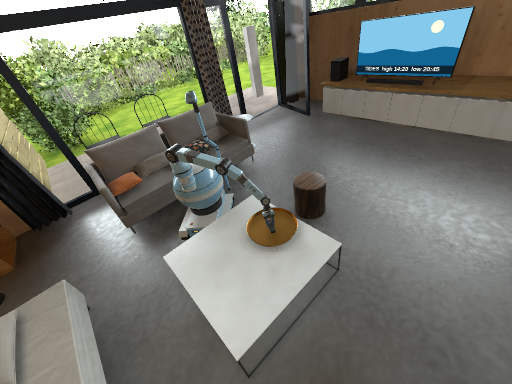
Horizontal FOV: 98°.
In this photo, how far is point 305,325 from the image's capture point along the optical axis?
1655 mm

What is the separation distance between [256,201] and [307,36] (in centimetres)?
335.9

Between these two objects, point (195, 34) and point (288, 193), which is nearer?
point (288, 193)

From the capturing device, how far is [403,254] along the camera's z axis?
77.41 inches

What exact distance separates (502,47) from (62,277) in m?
6.142

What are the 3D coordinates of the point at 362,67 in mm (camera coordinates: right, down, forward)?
(1904, -2226, 4010)

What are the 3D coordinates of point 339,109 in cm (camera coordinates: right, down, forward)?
(163.4, -161.5, 439.0)

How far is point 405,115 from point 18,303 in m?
5.478

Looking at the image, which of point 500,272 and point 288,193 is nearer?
point 500,272

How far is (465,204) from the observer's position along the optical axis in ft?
7.483

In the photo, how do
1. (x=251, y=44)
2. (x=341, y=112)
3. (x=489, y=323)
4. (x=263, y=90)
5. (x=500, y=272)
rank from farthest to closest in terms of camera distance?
(x=263, y=90), (x=251, y=44), (x=341, y=112), (x=500, y=272), (x=489, y=323)

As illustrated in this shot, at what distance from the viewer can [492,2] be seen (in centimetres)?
290.0

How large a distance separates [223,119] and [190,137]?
0.622 meters

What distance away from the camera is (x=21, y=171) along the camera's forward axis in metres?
2.839

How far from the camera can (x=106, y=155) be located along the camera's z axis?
2792 mm

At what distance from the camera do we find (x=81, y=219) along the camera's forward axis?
10.434 feet

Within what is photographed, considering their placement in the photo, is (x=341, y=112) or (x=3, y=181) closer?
(x=3, y=181)

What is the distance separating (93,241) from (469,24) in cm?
547.0

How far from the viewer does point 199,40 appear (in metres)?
3.593

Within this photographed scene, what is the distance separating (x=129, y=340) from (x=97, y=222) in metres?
1.893

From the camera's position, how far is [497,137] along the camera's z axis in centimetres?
294.6

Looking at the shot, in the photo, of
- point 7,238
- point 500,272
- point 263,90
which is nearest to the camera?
point 500,272

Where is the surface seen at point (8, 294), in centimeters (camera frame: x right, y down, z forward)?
(-258.0, 106.9, 233.9)
